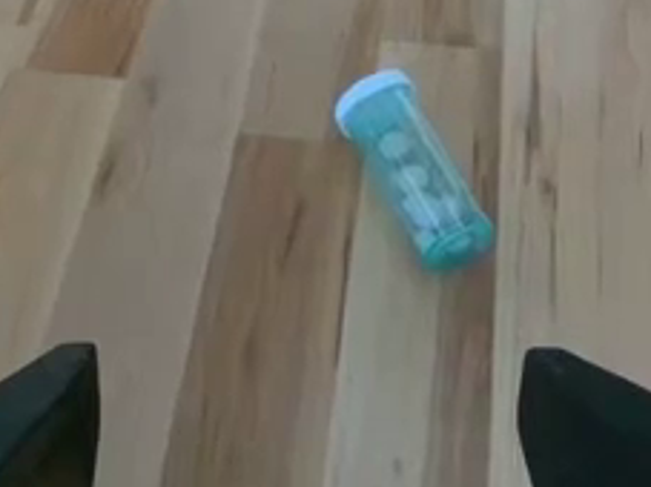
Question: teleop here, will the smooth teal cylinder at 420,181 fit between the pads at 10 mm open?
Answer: no

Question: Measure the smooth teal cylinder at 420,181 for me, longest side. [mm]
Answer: 67

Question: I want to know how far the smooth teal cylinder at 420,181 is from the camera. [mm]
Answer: 289

